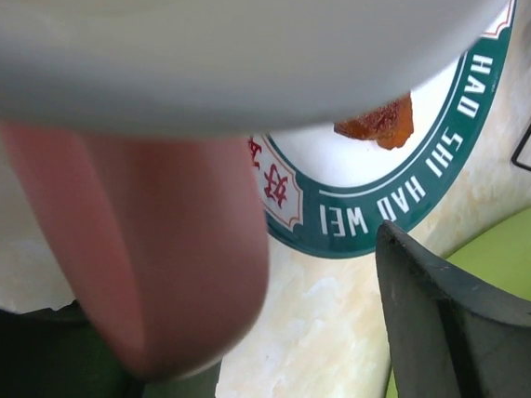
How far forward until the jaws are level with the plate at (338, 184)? About 2.9 cm
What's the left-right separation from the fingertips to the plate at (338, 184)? Right by 1.6 cm
